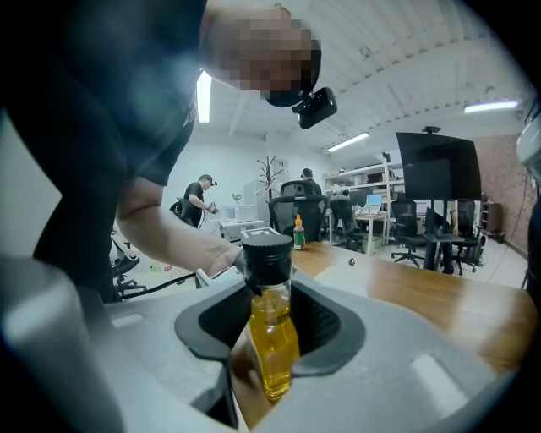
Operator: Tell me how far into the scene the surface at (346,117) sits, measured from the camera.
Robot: Close to 225 centimeters.
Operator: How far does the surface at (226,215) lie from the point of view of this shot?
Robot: It's about 201 centimeters away.
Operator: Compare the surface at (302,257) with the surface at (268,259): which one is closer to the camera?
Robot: The surface at (268,259) is the nearer one.
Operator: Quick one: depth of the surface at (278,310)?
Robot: Looks like 8 centimeters.
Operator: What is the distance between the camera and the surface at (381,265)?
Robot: Estimated at 36 centimeters.
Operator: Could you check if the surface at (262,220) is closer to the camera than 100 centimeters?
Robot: nope
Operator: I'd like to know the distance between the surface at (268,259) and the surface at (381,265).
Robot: Best guess: 52 centimeters.
